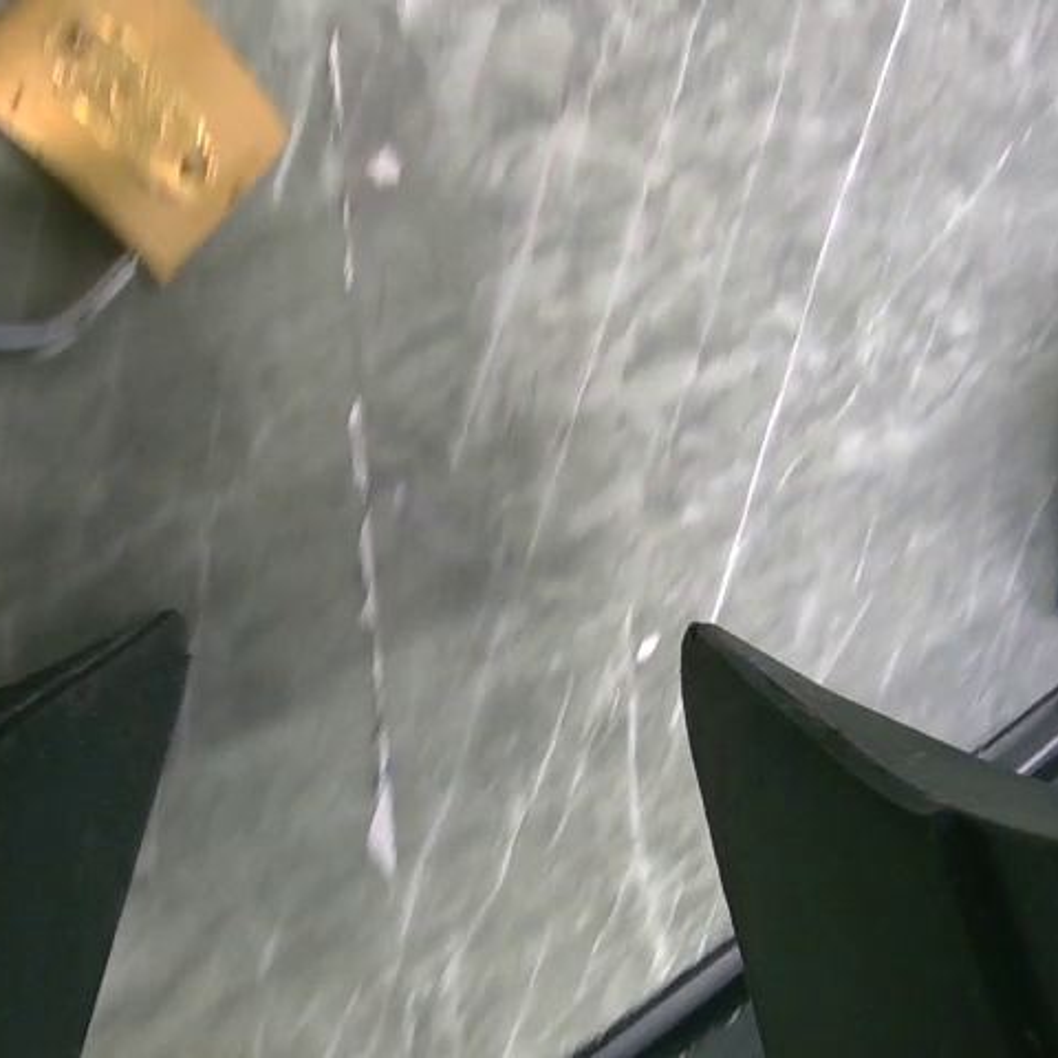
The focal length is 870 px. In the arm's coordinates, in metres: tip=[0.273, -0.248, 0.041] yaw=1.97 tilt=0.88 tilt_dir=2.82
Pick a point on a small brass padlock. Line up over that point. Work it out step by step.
Small brass padlock: pixel (122, 93)
Where the gripper would land: (341, 591)
Offset right in the picture: about -0.040 m
Offset up in the picture: about 0.083 m
Picture right, in the arm's axes = (cos(yaw), sin(yaw)) = (cos(1.97), sin(1.97)) = (-0.389, 0.921)
Picture up, in the arm's axes = (-sin(yaw), cos(yaw)) = (-0.921, -0.389)
Move = offset right * picture right + offset up * picture up = -0.040 * (-0.389, 0.921) + 0.083 * (-0.921, -0.389) = (-0.061, -0.069) m
Target = tip + move = (0.273, -0.248) + (-0.061, -0.069) = (0.212, -0.317) m
Distance to move = sqrt((-0.061)^2 + (-0.069)^2) = 0.092 m
Already lined up (within 0.02 m)? 0.092 >= 0.02, so no
